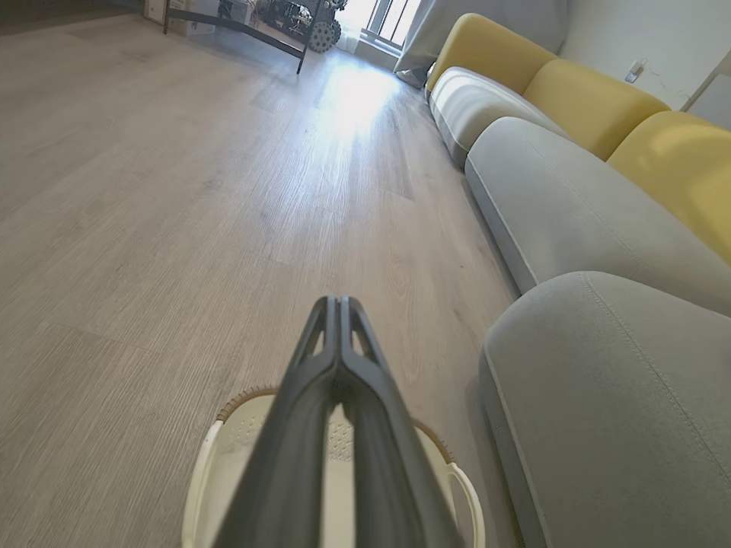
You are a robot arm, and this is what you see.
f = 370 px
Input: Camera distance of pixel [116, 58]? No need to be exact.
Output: 51 inches.
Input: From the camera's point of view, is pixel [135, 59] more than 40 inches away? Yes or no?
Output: Yes.
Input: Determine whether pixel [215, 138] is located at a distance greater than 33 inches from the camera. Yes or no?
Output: Yes.
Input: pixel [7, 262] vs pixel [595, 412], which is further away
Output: Pixel [7, 262].
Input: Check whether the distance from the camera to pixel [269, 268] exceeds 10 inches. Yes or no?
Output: Yes.
